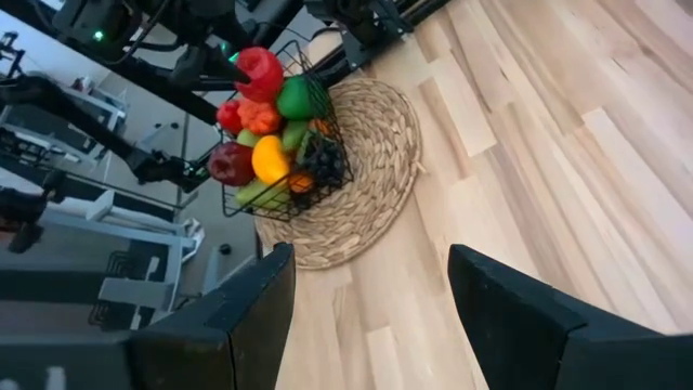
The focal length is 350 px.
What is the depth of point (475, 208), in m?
0.47
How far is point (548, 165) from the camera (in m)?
0.43
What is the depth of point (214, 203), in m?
2.51
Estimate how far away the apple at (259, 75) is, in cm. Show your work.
True span ~ 8.3 cm
Edge pixels: (259, 47), (259, 102)
Span in the image = 102 - 47 = 55 px
Depth = focal length * true span / span in the image = 350 * 8.3 / 55 = 52.8 cm
